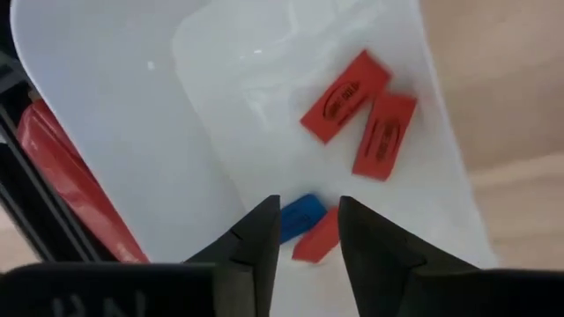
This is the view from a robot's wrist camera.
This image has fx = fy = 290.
Say how far the tool tip is from the small red eraser at (x=394, y=106). [cm] Leave out the unit.
7.2
